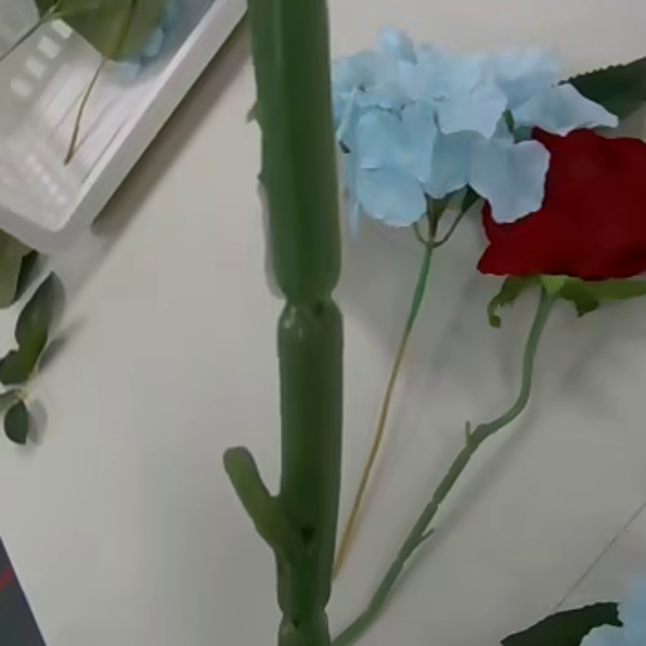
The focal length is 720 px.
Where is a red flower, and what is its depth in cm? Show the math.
Pixel: (583, 205)
Edge pixels: (576, 276), (582, 130)
Size in the image = √((582 − 576)² + (276 − 130)²) = 146 px
Physical size ≈ 6.0 cm
Distance = focal length × physical size ÷ size in the image = 720 × 6.0 ÷ 146 = 29.6 cm
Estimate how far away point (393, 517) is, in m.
0.365
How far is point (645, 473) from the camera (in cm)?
30.2
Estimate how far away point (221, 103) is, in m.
0.575
